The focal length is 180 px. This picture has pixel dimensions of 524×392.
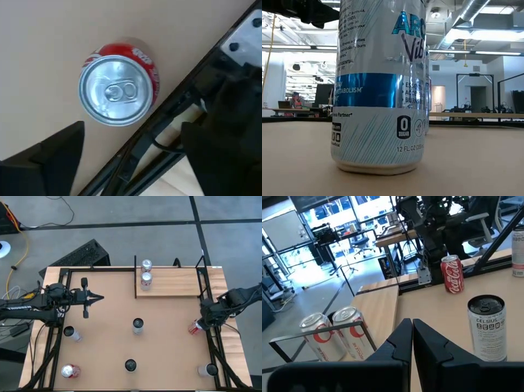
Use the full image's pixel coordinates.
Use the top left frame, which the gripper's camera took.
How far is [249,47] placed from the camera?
208 millimetres

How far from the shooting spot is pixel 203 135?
0.087 metres

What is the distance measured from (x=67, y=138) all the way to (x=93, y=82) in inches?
2.38

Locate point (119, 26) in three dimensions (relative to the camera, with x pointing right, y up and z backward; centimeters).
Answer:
(-1.5, 9.1, -22.4)

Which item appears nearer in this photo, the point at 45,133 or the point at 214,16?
the point at 214,16

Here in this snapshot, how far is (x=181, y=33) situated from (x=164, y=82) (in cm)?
6.4

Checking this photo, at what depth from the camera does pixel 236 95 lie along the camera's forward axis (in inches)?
4.39

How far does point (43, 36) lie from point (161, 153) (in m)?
0.244

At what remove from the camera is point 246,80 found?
107 mm

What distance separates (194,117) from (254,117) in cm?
14.8

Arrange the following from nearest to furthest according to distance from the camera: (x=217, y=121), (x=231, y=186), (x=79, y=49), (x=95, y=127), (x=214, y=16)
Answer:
(x=231, y=186) → (x=217, y=121) → (x=214, y=16) → (x=79, y=49) → (x=95, y=127)

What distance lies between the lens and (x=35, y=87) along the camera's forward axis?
268 millimetres

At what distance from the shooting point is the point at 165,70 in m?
0.234

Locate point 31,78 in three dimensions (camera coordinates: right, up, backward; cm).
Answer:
(-15.5, 3.1, -26.4)

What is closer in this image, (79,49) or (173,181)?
(79,49)

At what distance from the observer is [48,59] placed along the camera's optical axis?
0.251 meters

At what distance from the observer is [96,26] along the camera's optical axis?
0.228 meters
